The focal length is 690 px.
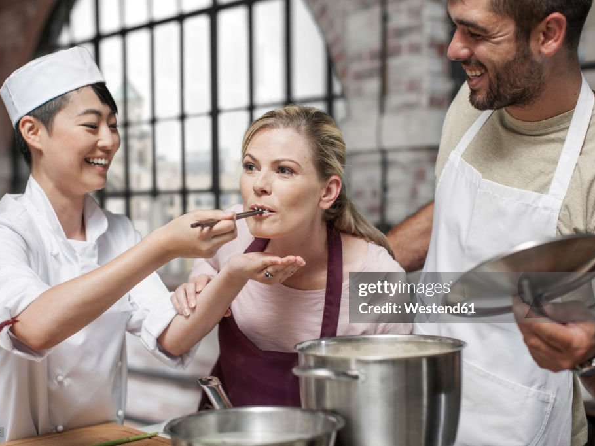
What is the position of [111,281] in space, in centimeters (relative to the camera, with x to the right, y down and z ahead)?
(-35, 11, 132)

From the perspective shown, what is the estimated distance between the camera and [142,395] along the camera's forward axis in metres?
4.62

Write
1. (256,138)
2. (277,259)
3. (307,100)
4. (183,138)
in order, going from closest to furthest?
(277,259) → (256,138) → (307,100) → (183,138)

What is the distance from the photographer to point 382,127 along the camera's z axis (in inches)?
143

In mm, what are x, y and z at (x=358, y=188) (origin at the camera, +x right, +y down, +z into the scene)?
(330, -186, 3777)

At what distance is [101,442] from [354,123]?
8.89 feet

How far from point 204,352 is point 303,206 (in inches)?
132

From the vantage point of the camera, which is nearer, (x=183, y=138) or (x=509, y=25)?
(x=509, y=25)

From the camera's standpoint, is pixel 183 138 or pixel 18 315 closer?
pixel 18 315

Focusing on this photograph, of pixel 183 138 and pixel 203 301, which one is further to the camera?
pixel 183 138

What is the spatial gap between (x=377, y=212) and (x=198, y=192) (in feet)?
6.77

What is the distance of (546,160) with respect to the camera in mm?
1493

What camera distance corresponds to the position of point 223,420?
98cm

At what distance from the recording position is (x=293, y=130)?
5.19 feet

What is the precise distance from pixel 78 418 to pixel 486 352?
3.06ft

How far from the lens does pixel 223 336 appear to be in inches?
65.5

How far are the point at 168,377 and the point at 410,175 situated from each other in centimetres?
230

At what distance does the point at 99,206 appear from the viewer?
1.80 meters

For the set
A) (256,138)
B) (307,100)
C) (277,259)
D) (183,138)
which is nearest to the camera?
(277,259)

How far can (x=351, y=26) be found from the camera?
3899 mm

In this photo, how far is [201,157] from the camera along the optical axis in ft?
17.8

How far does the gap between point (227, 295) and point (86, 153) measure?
0.46 m

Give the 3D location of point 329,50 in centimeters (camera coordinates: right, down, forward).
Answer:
(19, -103, 416)
